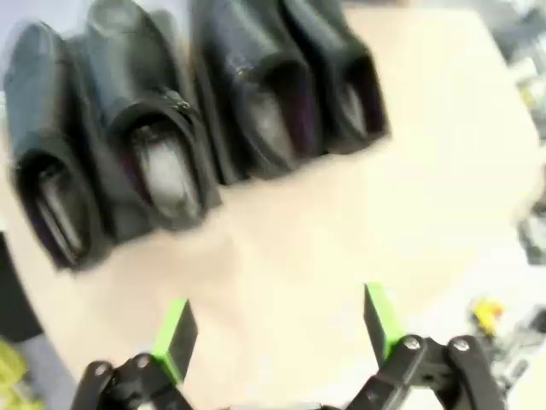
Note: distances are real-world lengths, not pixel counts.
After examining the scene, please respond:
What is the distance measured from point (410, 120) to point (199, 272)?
44.4cm

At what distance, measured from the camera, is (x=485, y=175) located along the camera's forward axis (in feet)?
1.912

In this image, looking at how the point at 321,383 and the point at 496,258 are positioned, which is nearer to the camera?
the point at 321,383

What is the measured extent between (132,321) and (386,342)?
359 mm

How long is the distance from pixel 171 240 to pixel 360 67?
0.992ft

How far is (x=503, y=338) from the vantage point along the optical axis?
0.781m

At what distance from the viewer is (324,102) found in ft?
0.963

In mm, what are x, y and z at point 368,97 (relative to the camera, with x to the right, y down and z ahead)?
(96, -118, 300)

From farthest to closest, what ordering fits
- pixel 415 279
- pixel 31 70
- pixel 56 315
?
pixel 415 279 → pixel 56 315 → pixel 31 70

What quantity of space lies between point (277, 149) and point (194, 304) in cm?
23.7

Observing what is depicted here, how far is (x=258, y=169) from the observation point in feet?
0.979

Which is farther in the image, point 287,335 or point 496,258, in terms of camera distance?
point 496,258

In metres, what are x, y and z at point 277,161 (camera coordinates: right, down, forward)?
(0.001, -0.044, 0.272)

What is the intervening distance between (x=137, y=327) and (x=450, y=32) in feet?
2.928

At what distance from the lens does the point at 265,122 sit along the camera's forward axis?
0.893 ft

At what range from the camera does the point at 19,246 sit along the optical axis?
31.0 cm

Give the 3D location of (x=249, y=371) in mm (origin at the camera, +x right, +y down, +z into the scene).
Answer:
(-39, 230, 402)

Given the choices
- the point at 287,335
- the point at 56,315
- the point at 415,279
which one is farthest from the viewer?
the point at 415,279

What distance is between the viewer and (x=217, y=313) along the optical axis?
0.394m

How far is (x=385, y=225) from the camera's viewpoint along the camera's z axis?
48.3cm

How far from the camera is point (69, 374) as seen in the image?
1042mm

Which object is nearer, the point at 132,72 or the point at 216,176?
the point at 132,72

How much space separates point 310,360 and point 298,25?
0.448m
